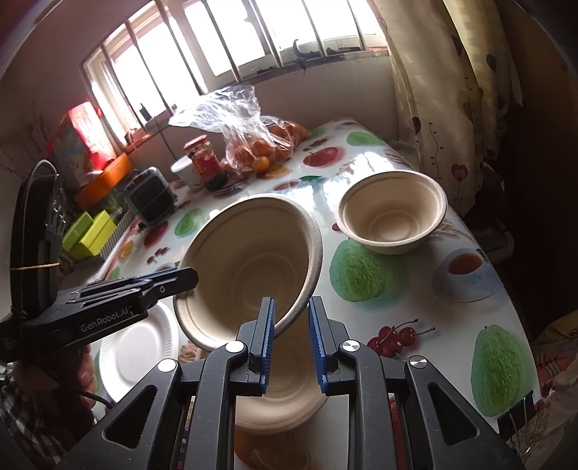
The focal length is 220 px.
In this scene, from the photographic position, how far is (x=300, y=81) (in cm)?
54.6

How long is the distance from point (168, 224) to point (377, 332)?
50.3 centimetres

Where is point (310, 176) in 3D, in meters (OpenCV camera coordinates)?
(0.043, -0.134, 0.417)

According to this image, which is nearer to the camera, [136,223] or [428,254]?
[428,254]

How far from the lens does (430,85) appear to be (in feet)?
1.02

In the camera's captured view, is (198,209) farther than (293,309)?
Yes

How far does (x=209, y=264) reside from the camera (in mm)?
198

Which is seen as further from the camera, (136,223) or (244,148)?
(136,223)

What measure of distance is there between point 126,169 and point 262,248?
32.16 inches

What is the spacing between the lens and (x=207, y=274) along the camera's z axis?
0.635 ft

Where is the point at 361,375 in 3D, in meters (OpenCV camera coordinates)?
(0.024, 0.043, 0.063)

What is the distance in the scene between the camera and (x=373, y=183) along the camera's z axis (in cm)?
27.0

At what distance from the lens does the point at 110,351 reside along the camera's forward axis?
0.24 metres

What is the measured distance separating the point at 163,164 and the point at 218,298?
788 millimetres

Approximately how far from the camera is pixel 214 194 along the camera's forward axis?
507 millimetres

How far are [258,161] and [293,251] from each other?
14.16 inches

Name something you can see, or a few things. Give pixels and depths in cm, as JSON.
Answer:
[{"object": "curtain", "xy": [455, 109], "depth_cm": 30.3}]

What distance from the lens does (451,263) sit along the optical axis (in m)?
0.20
